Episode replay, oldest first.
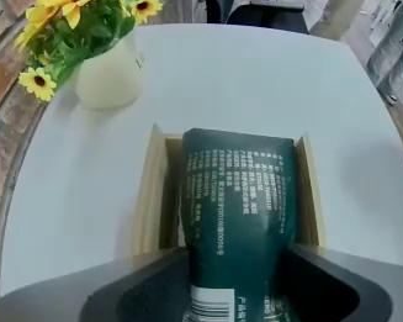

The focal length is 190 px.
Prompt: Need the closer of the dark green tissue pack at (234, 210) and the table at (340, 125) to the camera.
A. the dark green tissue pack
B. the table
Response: A.

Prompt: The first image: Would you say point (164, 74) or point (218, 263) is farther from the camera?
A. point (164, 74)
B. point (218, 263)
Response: A.

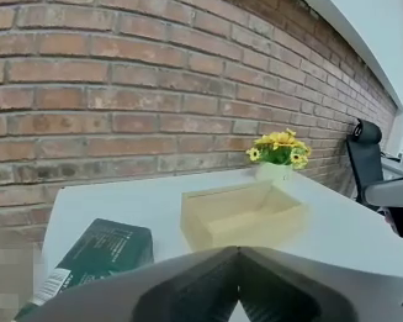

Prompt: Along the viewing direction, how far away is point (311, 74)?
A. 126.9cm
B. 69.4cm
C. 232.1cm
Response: B.

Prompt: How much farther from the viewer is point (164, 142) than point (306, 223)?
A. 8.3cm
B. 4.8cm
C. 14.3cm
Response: C.

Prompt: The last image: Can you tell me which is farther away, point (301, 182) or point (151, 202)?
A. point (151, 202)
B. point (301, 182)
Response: B.

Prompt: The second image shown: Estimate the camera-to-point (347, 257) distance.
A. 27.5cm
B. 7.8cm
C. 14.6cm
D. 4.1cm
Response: A.

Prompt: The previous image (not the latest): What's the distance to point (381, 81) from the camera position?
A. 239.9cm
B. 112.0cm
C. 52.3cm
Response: B.

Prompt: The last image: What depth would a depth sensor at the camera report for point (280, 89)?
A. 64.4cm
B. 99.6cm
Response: A.

